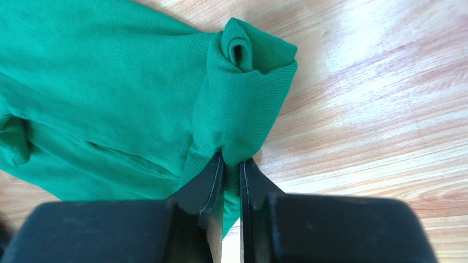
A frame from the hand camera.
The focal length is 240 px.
How far forward until the jaws are level with the green fabric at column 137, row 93?
around 0.040 m
Left of the end effector or right of it, where's the green fabric?
left
